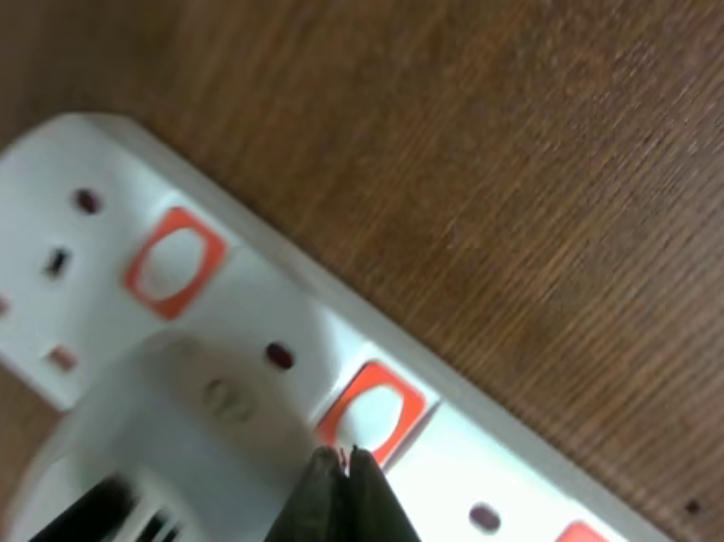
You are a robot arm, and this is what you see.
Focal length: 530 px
Distance of point [425, 206] from the lens? Measure in cm. Answer in a sentence. Point [425, 206] has a depth from the camera of 12.7 centimetres.
Which one is more in the foreground, point [143, 119] or point [152, 247]? Answer in a sentence. Of point [152, 247] and point [143, 119], the one nearer the lens is point [152, 247].
Point [15, 134] — depth? Measure in cm. Answer in a sentence. Point [15, 134] is at a depth of 15.1 centimetres.
quick q: point [18, 253] under 26 centimetres from the cam? Answer yes or no. yes
